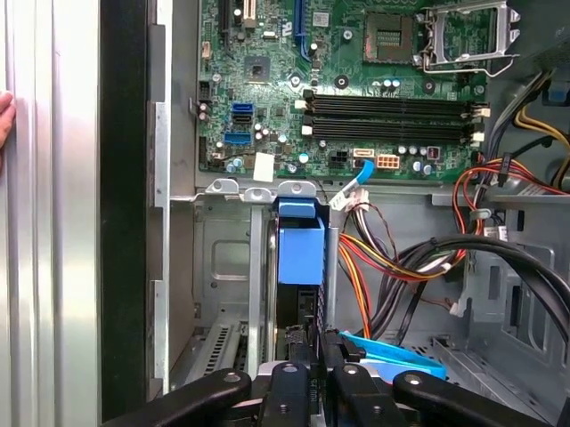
Q1. Please tell me the depth of the disk at pixel (300, 253) as seen from the camera. Measure in millimetres. Answer in JSON.
A1. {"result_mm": 167}

Q2. How long would a straight line from the disk at pixel (300, 253) to point (29, 241) be in millimetres? Answer in JSON.
A2. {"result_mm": 286}

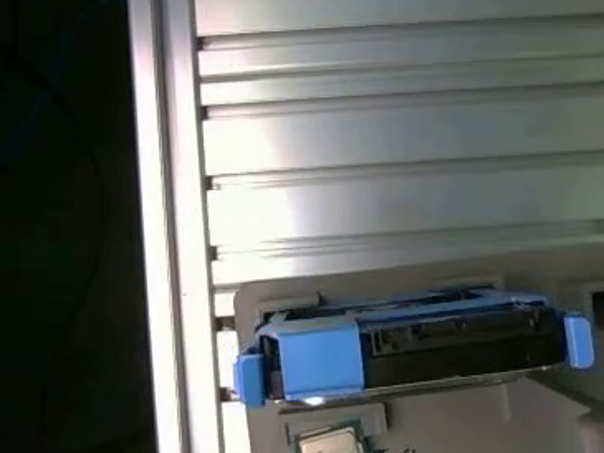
Q3. Please tell me the depth of point (384, 425) as seen from the camera. Measure in millimetres. Answer in JSON.
A3. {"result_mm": 340}

Q4. How long would a straight line from point (326, 328) to the disk at pixel (416, 349) be in millimetres? Answer in JSON.
A4. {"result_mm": 30}

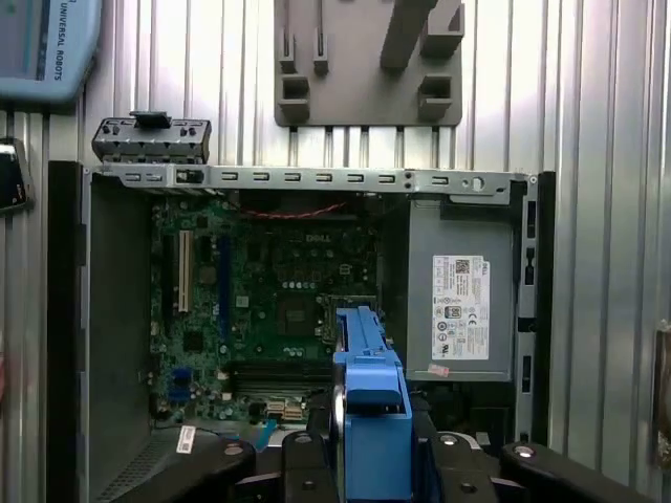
Q5. Please tell me the depth of point (457, 313) as seen from the camera. Measure in millimetres. Answer in JSON.
A5. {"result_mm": 306}

Q6. How long would a straight line from the grey power supply at pixel (461, 315) to the green circuit board at pixel (263, 304) be in millimetres? Answer in JSON.
A6. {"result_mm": 219}

